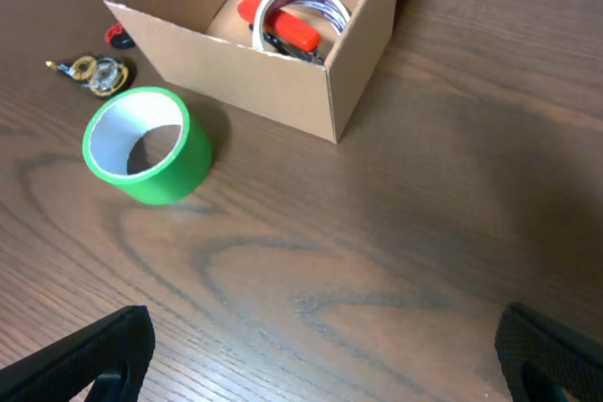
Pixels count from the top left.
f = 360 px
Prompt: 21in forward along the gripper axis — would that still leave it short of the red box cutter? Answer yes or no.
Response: No.

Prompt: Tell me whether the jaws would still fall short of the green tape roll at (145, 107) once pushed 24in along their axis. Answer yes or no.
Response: No.

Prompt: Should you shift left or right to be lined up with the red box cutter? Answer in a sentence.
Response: The side of the gripper that the red box cutter is on is the left.

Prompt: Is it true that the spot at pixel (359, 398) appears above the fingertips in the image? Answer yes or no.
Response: No.

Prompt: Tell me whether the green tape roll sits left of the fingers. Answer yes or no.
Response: Yes.

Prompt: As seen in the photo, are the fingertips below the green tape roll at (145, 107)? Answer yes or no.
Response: Yes.

